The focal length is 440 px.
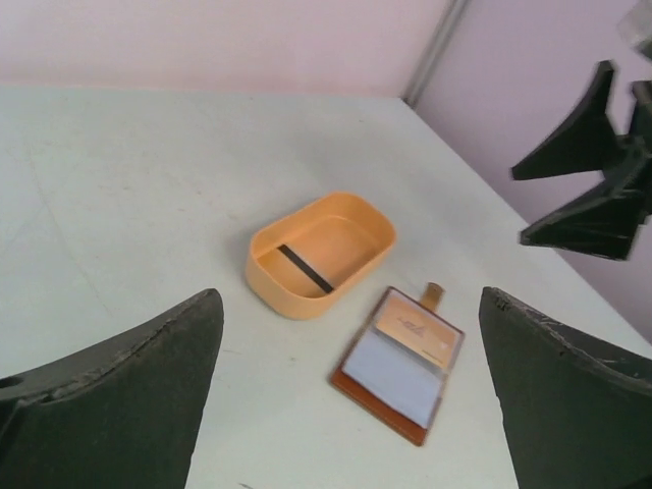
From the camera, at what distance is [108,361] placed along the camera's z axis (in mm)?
88

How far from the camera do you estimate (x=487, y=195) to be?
2.486 ft

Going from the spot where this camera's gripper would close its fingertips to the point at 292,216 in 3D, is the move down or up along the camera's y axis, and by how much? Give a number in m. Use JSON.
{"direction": "up", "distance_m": 0.049}

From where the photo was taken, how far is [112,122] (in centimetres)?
55.8

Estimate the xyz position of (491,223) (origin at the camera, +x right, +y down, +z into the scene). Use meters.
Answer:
(0.271, -0.034, 0.698)

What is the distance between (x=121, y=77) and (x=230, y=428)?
497 millimetres

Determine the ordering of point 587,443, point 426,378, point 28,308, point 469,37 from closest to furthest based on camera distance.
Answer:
point 587,443
point 28,308
point 426,378
point 469,37

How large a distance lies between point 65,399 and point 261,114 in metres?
0.660

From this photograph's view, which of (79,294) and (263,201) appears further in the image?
(263,201)

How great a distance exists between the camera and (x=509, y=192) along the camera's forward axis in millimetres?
820

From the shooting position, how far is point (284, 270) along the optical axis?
477 millimetres

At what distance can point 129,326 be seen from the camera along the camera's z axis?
0.385 m

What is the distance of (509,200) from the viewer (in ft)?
2.687

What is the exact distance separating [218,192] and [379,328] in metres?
0.251

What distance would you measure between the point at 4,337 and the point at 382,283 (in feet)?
1.171

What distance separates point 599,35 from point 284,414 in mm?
715

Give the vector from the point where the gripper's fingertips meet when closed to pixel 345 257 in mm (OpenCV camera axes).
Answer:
(16, -3, 375)

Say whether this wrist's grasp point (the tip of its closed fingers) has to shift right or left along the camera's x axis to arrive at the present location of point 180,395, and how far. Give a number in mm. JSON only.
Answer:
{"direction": "left", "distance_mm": 46}

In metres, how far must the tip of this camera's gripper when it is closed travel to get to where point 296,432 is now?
0.260

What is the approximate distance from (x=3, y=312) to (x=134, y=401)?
1.128 feet

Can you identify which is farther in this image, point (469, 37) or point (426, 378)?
point (469, 37)

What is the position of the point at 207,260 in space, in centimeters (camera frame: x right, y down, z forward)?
(-12.1, 1.6, 45.9)

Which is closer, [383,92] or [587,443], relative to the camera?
[587,443]

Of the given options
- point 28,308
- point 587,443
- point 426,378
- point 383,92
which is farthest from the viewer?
point 383,92

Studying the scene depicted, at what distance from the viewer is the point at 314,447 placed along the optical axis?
1.187 feet

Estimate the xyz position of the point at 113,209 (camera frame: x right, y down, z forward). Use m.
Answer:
(-0.218, -0.036, 0.465)

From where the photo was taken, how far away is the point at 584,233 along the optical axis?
323 mm
